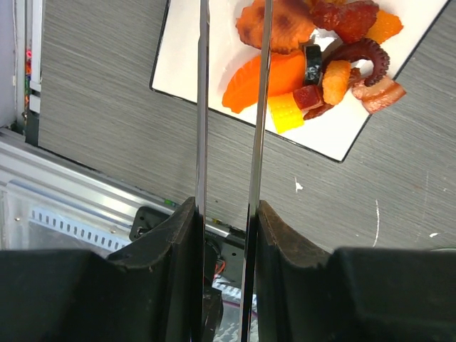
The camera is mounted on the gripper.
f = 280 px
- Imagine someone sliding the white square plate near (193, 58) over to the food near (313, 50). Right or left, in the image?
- Right
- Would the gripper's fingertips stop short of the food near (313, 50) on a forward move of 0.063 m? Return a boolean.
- True
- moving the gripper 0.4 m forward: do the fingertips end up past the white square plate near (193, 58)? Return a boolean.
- True
